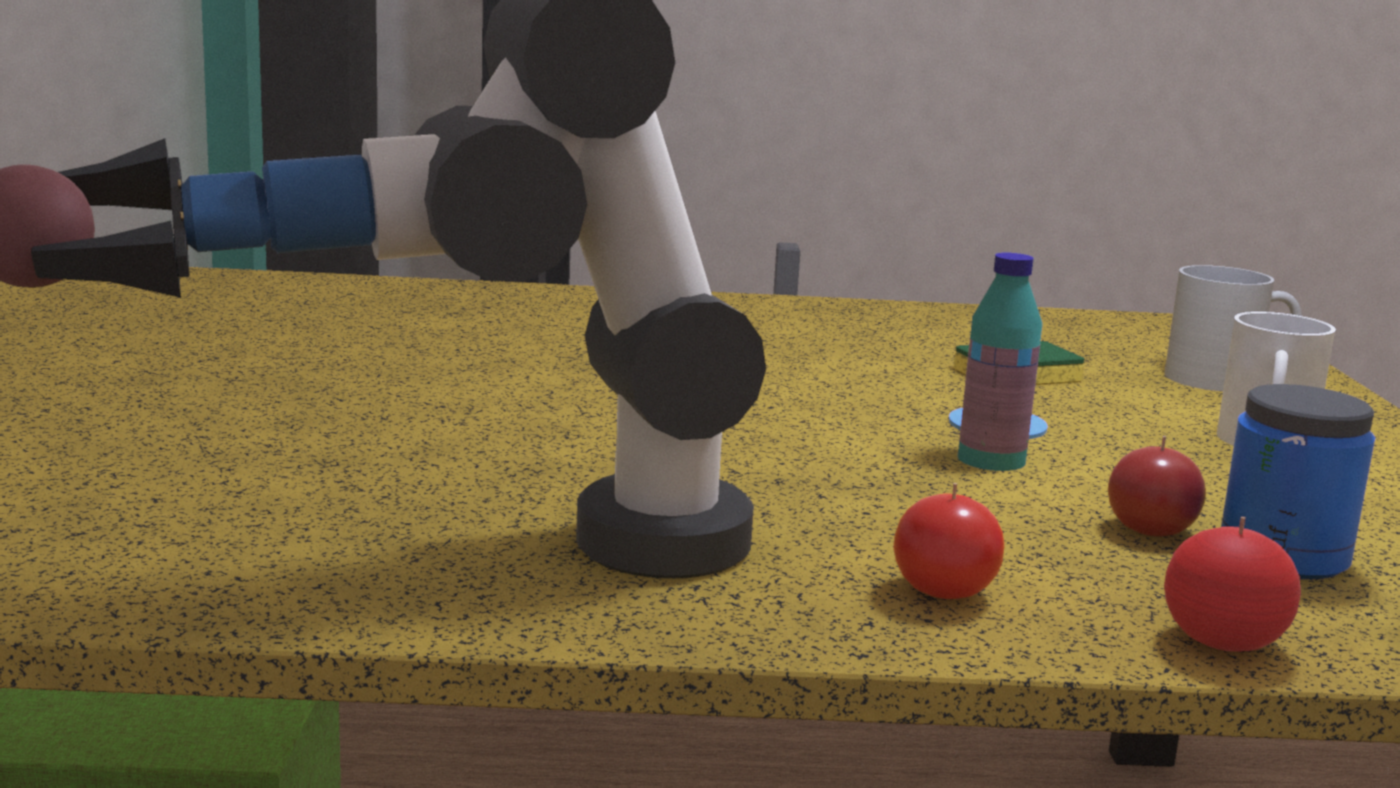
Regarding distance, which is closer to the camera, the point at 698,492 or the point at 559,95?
the point at 559,95

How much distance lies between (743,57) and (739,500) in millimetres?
3098

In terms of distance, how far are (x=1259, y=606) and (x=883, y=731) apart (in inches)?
70.94

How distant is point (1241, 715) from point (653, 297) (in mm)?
422

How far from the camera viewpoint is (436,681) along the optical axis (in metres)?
0.843

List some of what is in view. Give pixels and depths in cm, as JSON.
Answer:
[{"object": "bottle", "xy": [1001, 370], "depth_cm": 117.9}, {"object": "mug", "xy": [1213, 320], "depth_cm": 145.5}]

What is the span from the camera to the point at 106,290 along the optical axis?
64.32 inches

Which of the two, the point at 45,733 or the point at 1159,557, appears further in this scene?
the point at 45,733

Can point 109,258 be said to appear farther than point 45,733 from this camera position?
No

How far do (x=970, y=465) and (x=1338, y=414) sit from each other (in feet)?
0.998

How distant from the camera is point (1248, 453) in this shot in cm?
101.6

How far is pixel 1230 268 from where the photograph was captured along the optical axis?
4.986 feet

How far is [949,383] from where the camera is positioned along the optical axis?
56.95 inches

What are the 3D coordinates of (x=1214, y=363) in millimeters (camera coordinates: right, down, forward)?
(503, -30, 1465)

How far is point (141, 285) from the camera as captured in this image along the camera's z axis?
80.4 centimetres

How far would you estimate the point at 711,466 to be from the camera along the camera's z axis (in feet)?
3.212

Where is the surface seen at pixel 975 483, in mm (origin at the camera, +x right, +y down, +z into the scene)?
(215, 70, 1170)

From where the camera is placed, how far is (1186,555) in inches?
35.10
